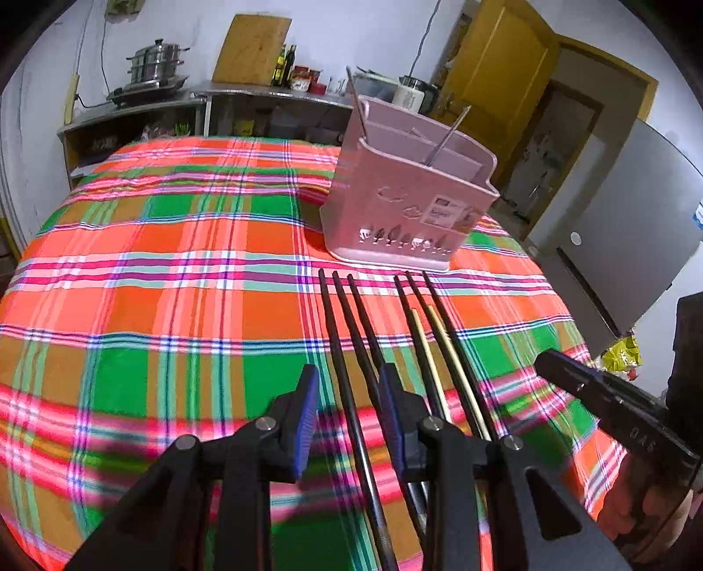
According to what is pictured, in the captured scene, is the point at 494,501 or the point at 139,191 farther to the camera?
the point at 139,191

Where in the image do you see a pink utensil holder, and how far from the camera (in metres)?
(409, 198), 0.211 metres

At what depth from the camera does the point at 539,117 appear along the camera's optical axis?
208.2 centimetres

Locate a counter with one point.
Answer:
(198,95)

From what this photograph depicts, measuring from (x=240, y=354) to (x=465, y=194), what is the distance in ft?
0.727

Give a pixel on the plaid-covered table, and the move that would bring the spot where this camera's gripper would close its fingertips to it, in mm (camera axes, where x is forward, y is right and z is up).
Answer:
(154,264), offset (47, -157, 66)

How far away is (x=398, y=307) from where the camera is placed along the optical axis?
0.232 metres

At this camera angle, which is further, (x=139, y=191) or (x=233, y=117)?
(x=233, y=117)

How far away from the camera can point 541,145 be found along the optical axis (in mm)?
2444

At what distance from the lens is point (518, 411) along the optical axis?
0.628ft

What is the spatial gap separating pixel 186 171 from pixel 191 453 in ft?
1.137

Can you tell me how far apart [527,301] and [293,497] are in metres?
0.348

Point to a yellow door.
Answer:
(497, 75)

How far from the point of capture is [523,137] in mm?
2232

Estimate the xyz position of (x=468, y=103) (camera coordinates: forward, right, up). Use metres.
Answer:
(1.122, 0.692, 1.138)

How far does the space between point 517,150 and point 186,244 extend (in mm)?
3558

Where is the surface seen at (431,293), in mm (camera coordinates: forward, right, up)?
(255, 82, 9)

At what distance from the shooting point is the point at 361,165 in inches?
7.43

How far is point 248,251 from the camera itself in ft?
0.710

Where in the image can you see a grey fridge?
[624,229]

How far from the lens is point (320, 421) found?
15.1cm

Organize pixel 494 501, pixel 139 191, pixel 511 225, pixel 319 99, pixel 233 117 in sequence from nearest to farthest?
1. pixel 494 501
2. pixel 139 191
3. pixel 319 99
4. pixel 233 117
5. pixel 511 225
